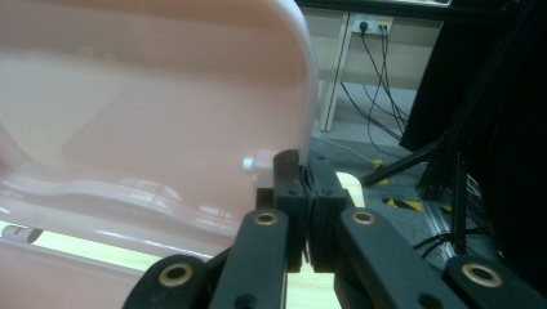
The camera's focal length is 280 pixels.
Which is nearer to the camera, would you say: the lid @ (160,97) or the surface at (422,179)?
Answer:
the lid @ (160,97)
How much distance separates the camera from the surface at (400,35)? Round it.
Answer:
51 inches
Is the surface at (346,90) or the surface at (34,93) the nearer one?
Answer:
the surface at (34,93)
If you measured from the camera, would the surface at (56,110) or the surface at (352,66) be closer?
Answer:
the surface at (56,110)
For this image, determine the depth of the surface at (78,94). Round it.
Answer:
7 inches
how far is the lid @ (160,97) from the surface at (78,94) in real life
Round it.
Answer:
2 inches
